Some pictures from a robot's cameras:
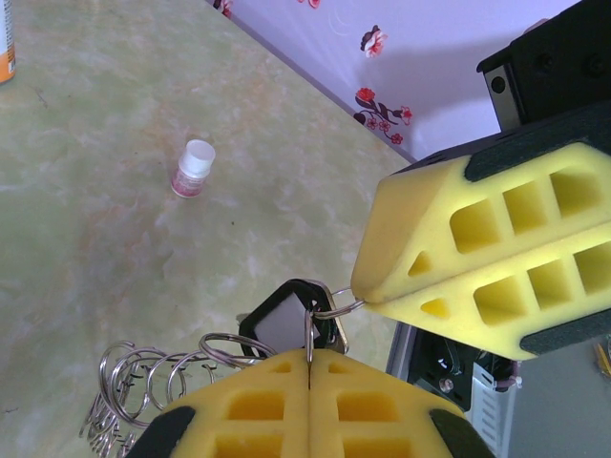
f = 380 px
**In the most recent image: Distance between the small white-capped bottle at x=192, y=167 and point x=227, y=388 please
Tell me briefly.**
About 27.8 cm, straight-line.

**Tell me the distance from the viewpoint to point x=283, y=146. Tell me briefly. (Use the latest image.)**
47.4 cm or so.

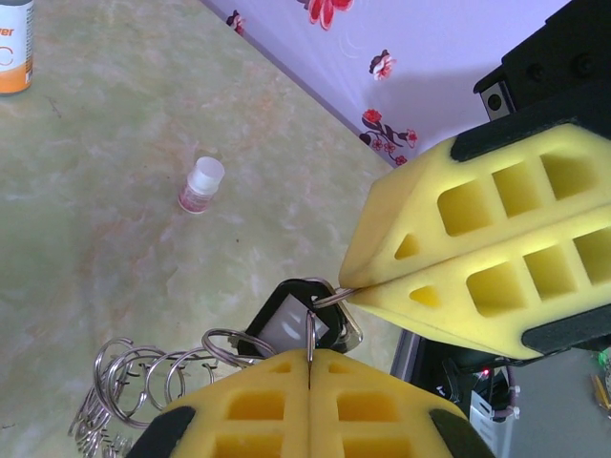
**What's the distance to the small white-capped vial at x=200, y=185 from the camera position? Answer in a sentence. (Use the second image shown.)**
The depth is 32.5 cm.

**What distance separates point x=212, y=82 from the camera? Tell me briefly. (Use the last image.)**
Looks like 49.3 cm.

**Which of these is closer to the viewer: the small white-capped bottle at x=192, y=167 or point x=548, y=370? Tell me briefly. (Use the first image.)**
Closer: the small white-capped bottle at x=192, y=167

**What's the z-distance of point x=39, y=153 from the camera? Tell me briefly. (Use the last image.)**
30.3 cm from the camera.

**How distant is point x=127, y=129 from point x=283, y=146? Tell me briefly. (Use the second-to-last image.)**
roughly 18.3 cm

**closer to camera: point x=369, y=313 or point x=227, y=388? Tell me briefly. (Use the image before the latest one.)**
Should be point x=227, y=388.

